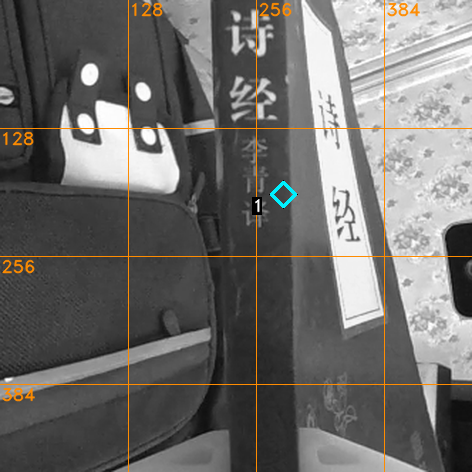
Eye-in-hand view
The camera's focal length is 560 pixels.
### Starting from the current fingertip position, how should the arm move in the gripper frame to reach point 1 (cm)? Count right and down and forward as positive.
[+0.3, -4.9, -0.6]

